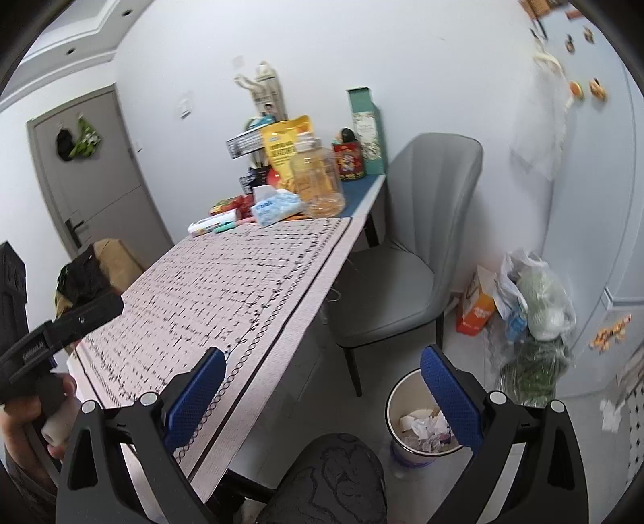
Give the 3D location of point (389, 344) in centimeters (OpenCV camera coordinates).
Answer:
(32.1, 32.3, 112.4)

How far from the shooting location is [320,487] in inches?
10.74

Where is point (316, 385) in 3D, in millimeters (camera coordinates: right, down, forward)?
(-28, 498, 1066)

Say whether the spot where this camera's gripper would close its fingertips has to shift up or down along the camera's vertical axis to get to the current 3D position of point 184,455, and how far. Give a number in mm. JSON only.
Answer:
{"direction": "down", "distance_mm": 180}

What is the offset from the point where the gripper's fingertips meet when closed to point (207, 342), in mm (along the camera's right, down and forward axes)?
(-188, 70, 235)

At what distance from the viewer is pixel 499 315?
0.847 metres

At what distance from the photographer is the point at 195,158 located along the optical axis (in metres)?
1.264

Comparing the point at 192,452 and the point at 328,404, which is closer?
the point at 192,452

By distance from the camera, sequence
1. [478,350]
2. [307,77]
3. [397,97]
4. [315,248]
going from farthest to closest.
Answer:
[478,350]
[307,77]
[397,97]
[315,248]

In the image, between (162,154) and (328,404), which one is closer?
(328,404)

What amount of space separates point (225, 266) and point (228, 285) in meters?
0.094

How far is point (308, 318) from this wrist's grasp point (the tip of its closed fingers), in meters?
0.238

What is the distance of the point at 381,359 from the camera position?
1.076 meters

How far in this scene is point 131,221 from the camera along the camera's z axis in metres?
1.557

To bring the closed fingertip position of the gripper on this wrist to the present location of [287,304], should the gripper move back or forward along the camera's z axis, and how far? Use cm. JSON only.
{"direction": "forward", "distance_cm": 26.7}

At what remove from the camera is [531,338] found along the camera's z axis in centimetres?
61.1

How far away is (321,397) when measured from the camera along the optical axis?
39.66 inches

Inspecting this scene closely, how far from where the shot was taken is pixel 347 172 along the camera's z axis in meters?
0.861

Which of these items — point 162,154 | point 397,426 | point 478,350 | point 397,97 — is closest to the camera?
point 397,426

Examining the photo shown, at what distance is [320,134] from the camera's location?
939 millimetres

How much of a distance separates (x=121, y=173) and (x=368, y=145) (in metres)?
1.904

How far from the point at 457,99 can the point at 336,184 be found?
0.609 meters

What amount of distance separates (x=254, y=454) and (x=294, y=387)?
379 mm

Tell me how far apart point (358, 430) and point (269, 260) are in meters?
0.766

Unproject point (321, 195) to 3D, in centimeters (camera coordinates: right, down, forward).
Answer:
(-0.2, -21.0, 62.0)

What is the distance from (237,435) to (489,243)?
1146 mm

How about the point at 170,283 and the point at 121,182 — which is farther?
the point at 121,182
